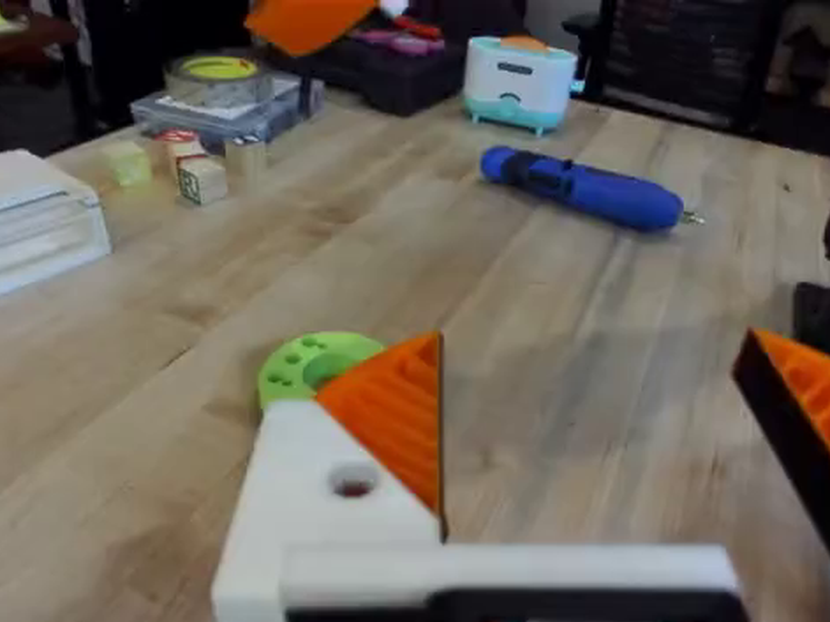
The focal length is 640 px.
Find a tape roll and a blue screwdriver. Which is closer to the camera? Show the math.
Tape roll: at (210, 80), depth ≈ 67.6 cm
Blue screwdriver: at (614, 196), depth ≈ 60.9 cm
Compare the depths: 60.9 < 67.6
Closer: blue screwdriver
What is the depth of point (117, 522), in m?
0.32
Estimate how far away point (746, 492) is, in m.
0.37
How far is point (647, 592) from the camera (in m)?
0.10
